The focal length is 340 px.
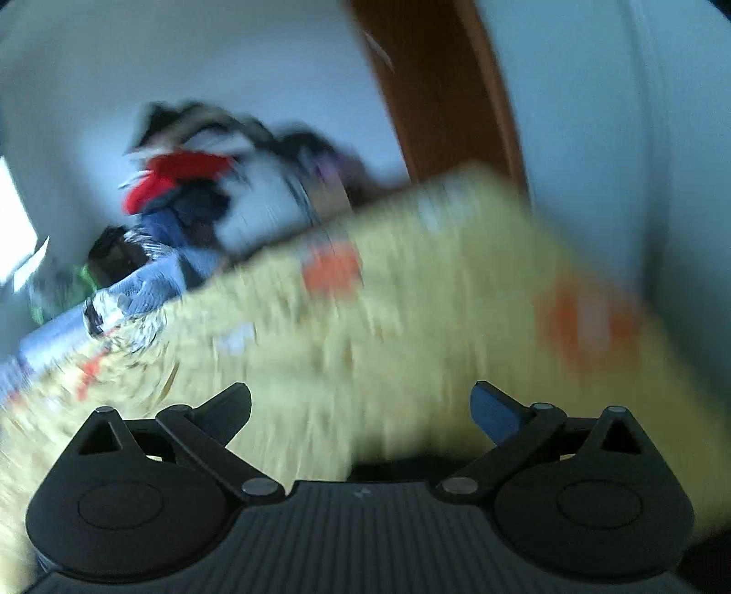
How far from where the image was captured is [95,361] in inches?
24.32

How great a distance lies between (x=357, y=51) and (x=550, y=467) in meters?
2.329

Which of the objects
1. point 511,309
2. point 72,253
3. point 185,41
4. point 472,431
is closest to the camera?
point 472,431

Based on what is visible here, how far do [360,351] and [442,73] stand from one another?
211.1 centimetres

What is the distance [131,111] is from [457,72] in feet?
7.409

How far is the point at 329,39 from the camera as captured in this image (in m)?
1.647

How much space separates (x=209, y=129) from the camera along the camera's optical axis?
1661mm

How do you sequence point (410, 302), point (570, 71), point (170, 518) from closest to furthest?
point (170, 518) < point (410, 302) < point (570, 71)

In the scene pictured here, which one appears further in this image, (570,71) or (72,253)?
(72,253)

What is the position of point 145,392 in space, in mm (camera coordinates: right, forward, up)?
(-348, 457, -133)

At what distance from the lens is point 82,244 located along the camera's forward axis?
6.892 feet

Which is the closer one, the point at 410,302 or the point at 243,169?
the point at 410,302

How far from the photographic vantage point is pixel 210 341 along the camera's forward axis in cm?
49.6

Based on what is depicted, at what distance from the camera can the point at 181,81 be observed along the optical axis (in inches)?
66.41

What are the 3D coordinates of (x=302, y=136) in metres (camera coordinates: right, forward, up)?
(-0.387, 1.961, 1.090)

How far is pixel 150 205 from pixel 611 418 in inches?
76.74

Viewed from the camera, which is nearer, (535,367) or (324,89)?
(535,367)

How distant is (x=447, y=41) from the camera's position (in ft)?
5.280

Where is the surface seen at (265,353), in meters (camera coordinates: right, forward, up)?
(-0.124, 0.421, -0.057)

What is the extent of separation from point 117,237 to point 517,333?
2.961 meters

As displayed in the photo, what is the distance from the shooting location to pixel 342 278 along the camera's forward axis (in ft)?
1.599

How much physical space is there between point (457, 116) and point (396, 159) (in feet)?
1.680

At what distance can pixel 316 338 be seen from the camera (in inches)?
15.96
